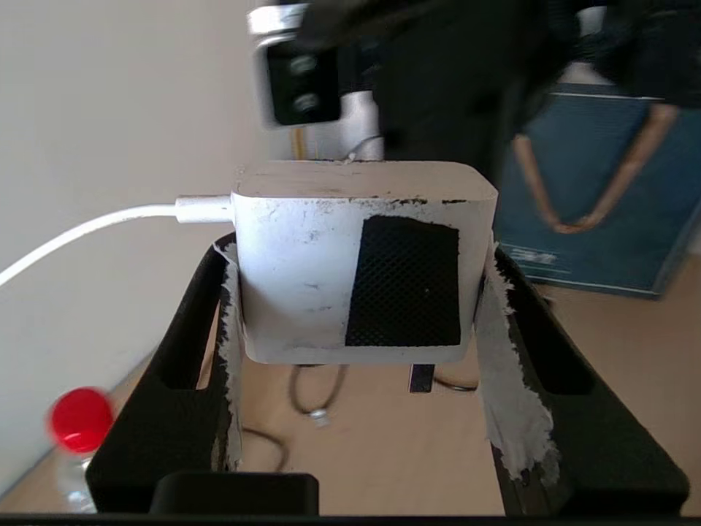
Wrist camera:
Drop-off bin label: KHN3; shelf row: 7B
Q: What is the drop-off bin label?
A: KHN3
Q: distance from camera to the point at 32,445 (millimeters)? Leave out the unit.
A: 428
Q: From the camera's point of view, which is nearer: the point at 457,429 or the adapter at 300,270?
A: adapter at 300,270
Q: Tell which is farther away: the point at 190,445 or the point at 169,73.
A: point at 169,73
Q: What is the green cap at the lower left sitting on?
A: The cap is red, and it's on a clear bottle.
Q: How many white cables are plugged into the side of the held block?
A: There is one white cable plugged into it.
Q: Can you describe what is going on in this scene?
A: A gripper with two black jaws is holding a scuffed white block that has a black patch on its front and a white cable plugged into its side. Behind it are a tan surface with some dark cables, a bottle with a red cap on the left, and a blue bag with brown handles on the right.
